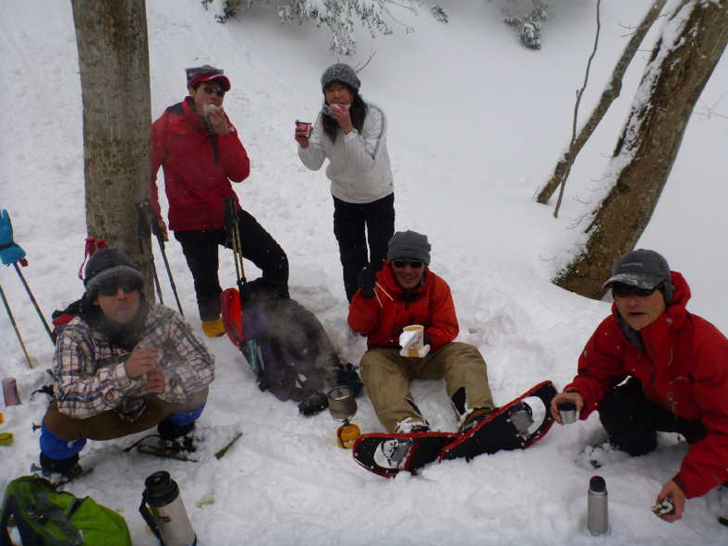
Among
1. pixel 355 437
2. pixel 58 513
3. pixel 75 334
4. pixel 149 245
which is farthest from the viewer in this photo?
pixel 149 245

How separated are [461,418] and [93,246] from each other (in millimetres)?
2845

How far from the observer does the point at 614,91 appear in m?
7.32

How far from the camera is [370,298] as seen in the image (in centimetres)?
346

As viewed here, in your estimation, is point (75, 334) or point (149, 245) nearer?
point (75, 334)

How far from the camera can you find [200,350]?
3004mm

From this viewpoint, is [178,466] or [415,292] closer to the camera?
[178,466]

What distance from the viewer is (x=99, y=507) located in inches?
88.1

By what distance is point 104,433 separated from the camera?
107 inches

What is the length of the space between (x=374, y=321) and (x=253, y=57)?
11435mm

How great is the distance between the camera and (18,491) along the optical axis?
2058 mm

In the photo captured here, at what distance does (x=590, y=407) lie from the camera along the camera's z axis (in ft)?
8.65

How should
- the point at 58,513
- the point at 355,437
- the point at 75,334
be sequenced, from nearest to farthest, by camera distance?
the point at 58,513 < the point at 75,334 < the point at 355,437

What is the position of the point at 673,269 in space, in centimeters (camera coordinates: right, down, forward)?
(412, -5, 612)

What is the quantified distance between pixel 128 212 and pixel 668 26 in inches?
204

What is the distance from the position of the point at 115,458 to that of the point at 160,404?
0.53m

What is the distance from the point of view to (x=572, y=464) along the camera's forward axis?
8.85 ft

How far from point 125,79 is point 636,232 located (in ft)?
16.4

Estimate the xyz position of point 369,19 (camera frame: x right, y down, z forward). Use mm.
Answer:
(153, -7780, 14119)

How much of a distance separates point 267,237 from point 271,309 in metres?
0.71

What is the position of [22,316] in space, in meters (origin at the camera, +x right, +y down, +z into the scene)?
(-3.15, 0.40, 4.24)

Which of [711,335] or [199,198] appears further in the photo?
[199,198]

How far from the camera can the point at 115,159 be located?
3427 millimetres
